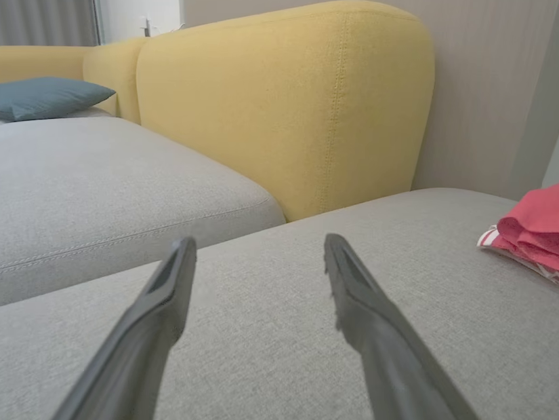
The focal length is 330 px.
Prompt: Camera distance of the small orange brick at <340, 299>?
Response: This image doesn't seem to have a small orange brick in it.

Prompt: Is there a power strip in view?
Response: No

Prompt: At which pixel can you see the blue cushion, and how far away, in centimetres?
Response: <30, 97>, 123.6 centimeters

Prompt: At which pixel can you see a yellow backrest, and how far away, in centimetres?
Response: <284, 100>, 63.7 centimeters

